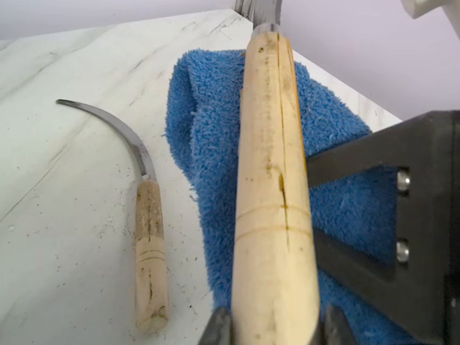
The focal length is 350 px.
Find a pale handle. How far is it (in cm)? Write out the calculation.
Location: (151, 262)
Opposite edges: (150, 180), (151, 332)
Apparent size = sqrt((151 - 150)**2 + (332 - 180)**2) = 152 px
Real size ~ 12.5 cm
Depth = focal length * real size / apparent size = 350 * 12.5 / 152 = 28.8 cm
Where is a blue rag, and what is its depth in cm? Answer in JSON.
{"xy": [353, 204], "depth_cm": 12.8}
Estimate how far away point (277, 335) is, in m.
0.075
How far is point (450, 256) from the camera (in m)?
0.101
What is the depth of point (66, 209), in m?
0.307
